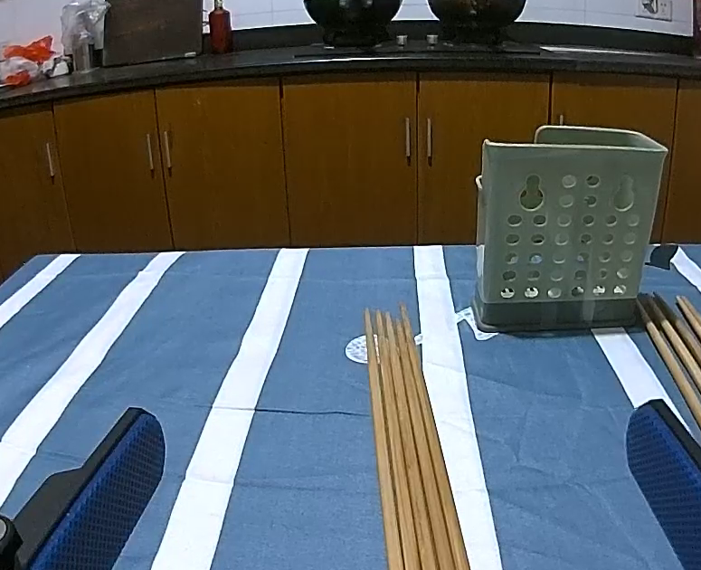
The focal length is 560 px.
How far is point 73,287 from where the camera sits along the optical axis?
504 millimetres

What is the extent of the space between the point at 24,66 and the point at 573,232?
7.455 feet

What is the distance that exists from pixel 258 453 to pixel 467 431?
0.12 m

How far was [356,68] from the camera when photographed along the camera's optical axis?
4.752ft

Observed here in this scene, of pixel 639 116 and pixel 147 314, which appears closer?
pixel 147 314

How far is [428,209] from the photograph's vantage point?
161.8cm

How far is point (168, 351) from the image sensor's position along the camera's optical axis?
0.40m

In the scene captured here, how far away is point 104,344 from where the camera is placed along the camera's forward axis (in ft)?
1.35

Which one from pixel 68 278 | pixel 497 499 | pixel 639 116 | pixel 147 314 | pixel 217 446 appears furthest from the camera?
pixel 639 116

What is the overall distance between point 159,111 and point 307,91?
1.473 feet

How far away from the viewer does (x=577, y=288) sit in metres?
0.40

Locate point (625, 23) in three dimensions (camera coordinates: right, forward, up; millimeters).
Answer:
(1065, 1822, 1016)

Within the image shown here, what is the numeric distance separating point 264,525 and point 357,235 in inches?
56.52

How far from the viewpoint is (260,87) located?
4.862 feet

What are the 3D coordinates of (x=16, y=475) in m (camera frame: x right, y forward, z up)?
(-0.200, 0.277, -0.115)

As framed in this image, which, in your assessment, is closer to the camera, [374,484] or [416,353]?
[374,484]

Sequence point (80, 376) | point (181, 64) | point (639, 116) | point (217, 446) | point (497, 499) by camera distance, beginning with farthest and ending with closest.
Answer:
point (181, 64) → point (639, 116) → point (80, 376) → point (217, 446) → point (497, 499)

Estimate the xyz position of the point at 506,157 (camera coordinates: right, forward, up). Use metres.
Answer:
(0.101, 0.349, 0.083)

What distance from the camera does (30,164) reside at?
5.283ft

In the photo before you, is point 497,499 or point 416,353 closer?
point 497,499

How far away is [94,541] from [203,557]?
0.18 metres

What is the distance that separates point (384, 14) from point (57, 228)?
1.28 m

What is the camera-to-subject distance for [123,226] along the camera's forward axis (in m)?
1.69
